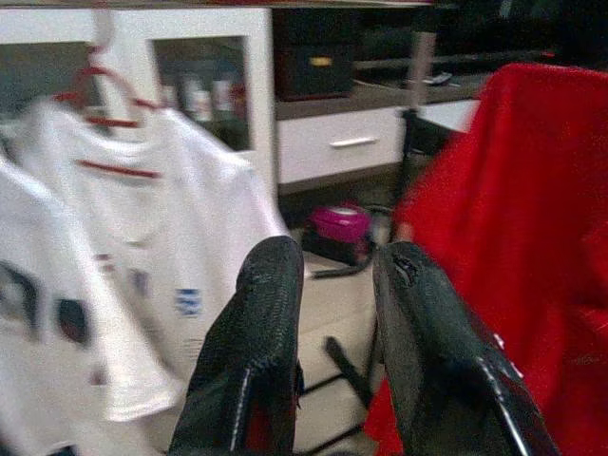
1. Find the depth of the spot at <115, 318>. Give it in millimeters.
about 379 millimeters
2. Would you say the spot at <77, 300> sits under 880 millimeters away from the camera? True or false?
true
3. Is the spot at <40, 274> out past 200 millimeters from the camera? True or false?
true
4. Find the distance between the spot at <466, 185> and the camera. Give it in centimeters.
about 35.4 centimeters
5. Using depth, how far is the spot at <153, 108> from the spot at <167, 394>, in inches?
about 11.9 inches
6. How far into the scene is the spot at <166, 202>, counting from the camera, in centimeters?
about 41.8 centimeters
